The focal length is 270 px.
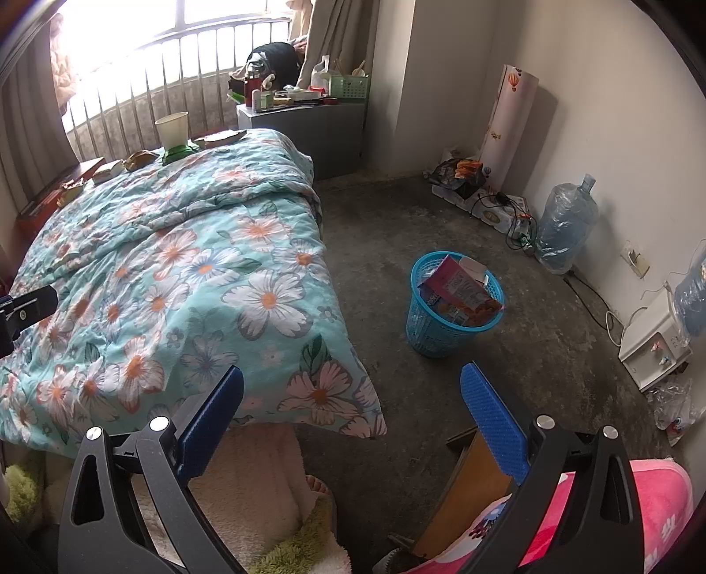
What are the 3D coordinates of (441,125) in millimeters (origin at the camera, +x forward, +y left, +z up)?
(1238, -507, 919)

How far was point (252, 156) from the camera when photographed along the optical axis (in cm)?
38.8

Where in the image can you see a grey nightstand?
[309, 119]

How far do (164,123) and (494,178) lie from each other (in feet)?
4.603

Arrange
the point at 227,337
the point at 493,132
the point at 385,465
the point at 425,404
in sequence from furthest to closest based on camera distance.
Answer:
the point at 493,132 → the point at 425,404 → the point at 385,465 → the point at 227,337

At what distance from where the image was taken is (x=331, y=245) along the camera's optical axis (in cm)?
100.4

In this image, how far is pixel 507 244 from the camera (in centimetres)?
111.5

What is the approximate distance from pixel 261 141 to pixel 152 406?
0.463 m

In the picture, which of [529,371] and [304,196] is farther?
[529,371]

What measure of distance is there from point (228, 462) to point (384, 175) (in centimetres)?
145.1

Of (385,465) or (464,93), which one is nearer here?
(385,465)

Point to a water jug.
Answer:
(567, 221)

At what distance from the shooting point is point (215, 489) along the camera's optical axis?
6.39 inches

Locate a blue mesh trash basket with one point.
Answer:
[450, 305]

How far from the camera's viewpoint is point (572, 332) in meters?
0.815

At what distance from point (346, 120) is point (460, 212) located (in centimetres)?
71.6

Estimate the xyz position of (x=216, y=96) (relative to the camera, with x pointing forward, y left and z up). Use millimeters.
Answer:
(1623, 1116, 1629)

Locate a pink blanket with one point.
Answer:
(662,502)

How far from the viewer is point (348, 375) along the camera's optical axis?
20.7cm

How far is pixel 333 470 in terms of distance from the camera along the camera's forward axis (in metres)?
0.540

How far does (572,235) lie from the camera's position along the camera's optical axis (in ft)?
2.944
